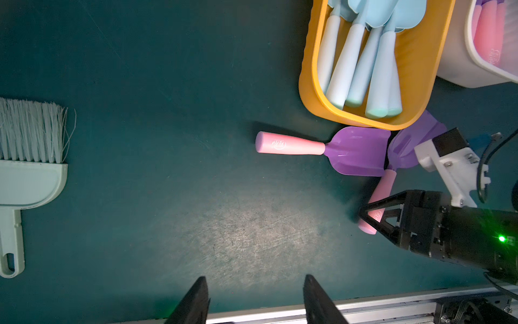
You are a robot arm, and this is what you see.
how much to nudge the hand left or right for the purple shovel @ <355, 150>
No need to be exact.
Right by 6 inches.
you're the gripper. is the pink handle @ <272, 143> less than 13 inches from your fingertips?
Yes.
Forward gap along the tool axis between gripper tips and the purple shovel @ <355, 150>? No need to be exact.
8 inches.
